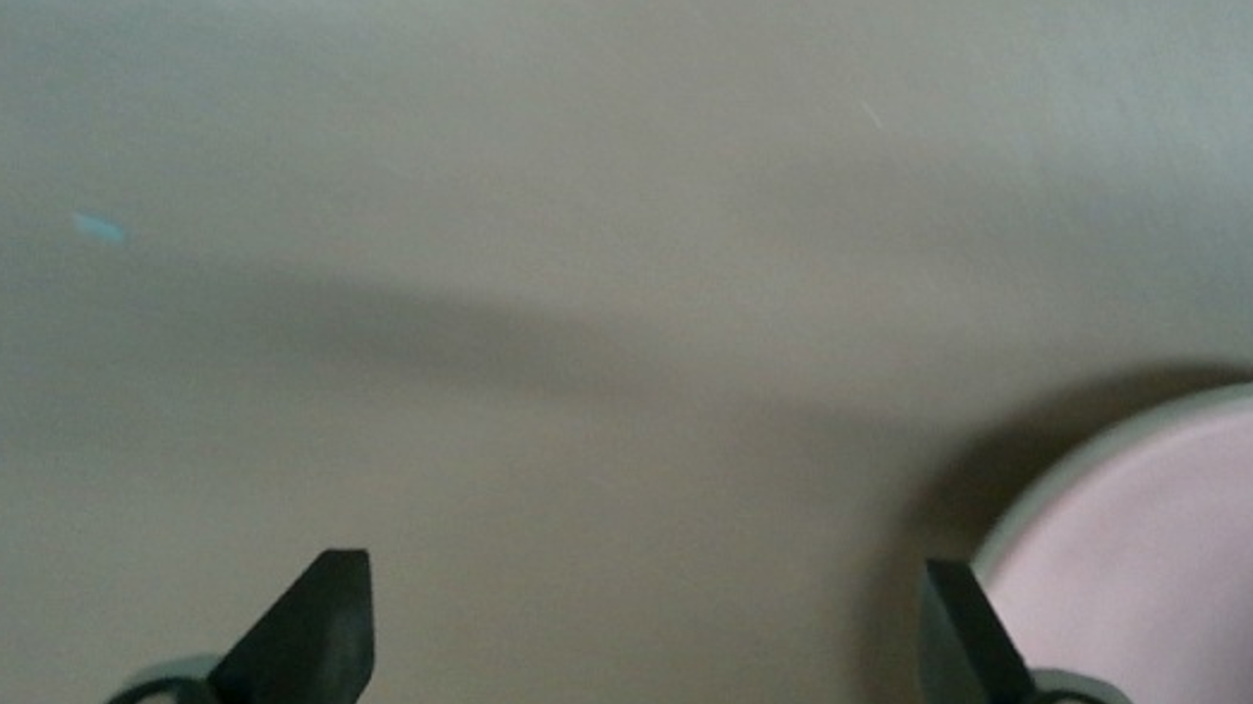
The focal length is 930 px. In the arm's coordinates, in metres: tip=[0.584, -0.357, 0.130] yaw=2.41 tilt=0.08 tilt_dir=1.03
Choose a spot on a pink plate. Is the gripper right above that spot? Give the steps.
Pink plate: pixel (1242, 559)
Where the gripper would land: (665, 385)
Error right in the image ≈ 0.182 m
Error up in the image ≈ -0.059 m
Image right, in the arm's axes = (cos(yaw), sin(yaw)) = (cos(2.41), sin(2.41)) = (-0.744, 0.668)
Image up, in the arm's axes = (-sin(yaw), cos(yaw)) = (-0.668, -0.744)
Move = error right × image right + error up × image up = 0.182 × (-0.744, 0.668) + (-0.059) × (-0.668, -0.744) = (-0.096, 0.165) m
New position = tip + move = (0.584, -0.357) + (-0.096, 0.165) = (0.488, -0.192) m
Distance to move = √((-0.096)² + 0.165²) = 0.191 m
Lined up (within 0.02 m)? 0.191 ≥ 0.02, so no
